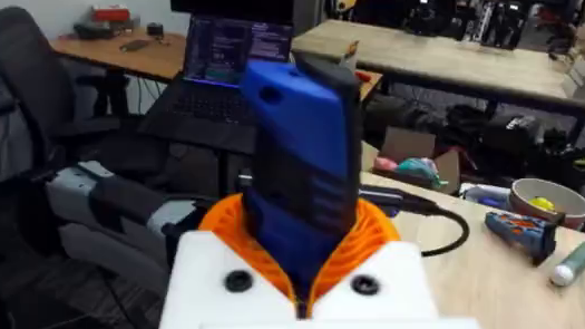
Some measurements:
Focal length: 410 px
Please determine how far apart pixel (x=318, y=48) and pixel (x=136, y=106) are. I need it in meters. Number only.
1.3

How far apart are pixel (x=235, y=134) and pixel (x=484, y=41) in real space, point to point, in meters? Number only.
2.4

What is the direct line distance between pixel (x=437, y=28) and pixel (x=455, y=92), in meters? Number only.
1.1

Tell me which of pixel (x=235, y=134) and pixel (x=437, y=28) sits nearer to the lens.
pixel (x=235, y=134)

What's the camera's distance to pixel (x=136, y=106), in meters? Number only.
2.7

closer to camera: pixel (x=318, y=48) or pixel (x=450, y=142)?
pixel (x=318, y=48)

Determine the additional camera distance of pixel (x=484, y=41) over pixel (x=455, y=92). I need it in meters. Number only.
0.7

